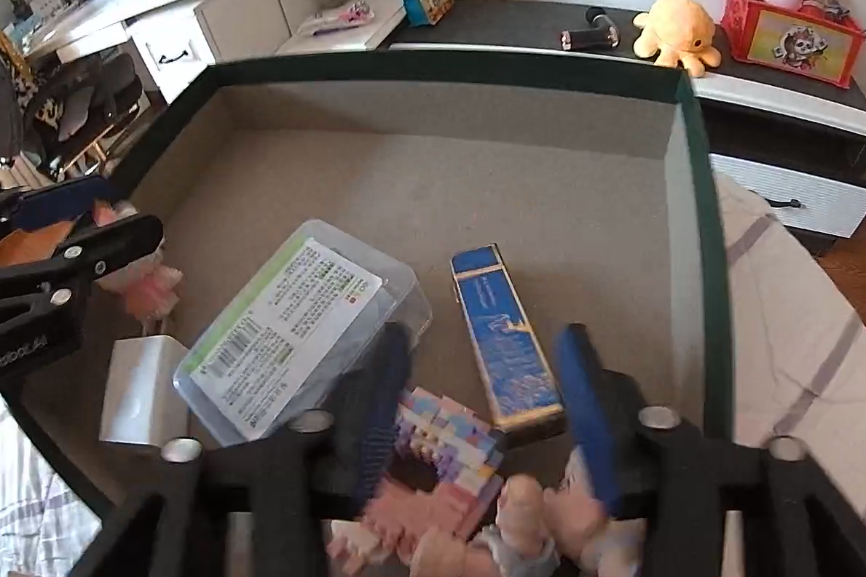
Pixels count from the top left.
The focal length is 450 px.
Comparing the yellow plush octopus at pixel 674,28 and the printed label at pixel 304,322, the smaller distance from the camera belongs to the printed label.
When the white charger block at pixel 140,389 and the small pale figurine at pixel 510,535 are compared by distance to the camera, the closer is the small pale figurine.
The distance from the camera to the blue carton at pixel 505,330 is 15 centimeters.
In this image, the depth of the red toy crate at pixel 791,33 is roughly 76 centimeters.
